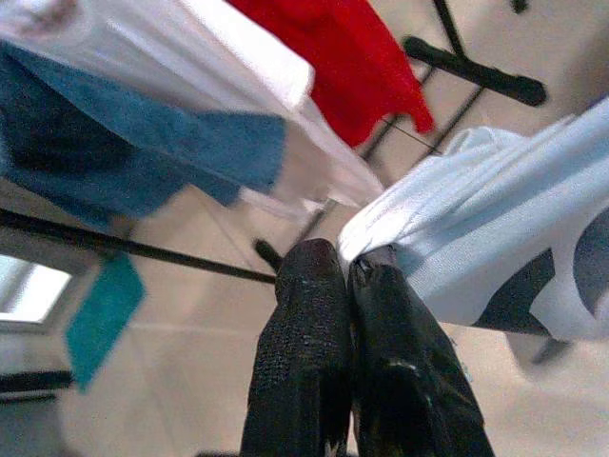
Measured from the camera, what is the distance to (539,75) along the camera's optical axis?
835 millimetres

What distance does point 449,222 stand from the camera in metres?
0.098

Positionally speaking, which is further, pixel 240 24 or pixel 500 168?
pixel 240 24

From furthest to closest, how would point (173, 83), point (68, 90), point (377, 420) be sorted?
1. point (173, 83)
2. point (68, 90)
3. point (377, 420)

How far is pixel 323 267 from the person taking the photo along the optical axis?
76mm

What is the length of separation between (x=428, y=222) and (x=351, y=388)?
0.159 feet

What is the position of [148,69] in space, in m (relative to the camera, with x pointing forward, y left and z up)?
(0.467, 0.192, 0.196)

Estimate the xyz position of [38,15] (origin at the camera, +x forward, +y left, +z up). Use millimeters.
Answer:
(402, 281, 226)

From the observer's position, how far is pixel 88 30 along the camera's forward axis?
1.367 ft

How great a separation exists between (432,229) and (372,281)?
33mm

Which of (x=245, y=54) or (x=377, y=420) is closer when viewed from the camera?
(x=377, y=420)

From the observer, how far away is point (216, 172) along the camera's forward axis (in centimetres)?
47.3

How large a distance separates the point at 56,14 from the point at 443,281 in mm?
485

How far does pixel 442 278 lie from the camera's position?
0.105 m

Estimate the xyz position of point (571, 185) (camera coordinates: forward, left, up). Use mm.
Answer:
(103, -71, 12)

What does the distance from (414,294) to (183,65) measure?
0.465m

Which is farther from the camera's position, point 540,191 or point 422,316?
point 540,191

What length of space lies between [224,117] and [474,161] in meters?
0.390

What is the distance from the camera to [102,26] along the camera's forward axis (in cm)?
41.1

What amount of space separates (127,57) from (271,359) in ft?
1.616

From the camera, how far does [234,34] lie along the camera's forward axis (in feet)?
1.308

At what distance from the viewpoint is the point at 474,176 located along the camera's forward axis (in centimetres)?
9.8

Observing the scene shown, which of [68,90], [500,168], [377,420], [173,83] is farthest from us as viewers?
[173,83]
